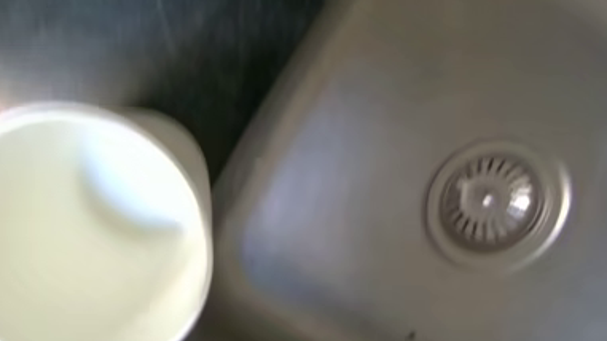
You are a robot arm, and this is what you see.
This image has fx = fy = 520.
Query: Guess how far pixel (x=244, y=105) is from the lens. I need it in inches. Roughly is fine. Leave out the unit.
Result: 8
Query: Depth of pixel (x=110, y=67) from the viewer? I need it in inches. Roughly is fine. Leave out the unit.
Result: 8
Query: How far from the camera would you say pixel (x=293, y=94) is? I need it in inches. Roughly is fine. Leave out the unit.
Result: 8
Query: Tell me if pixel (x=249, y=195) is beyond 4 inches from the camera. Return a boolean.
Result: True
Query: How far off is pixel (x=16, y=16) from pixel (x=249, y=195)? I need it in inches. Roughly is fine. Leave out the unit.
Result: 5
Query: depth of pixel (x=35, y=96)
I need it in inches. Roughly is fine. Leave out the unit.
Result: 8
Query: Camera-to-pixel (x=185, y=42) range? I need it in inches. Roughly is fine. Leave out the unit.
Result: 8
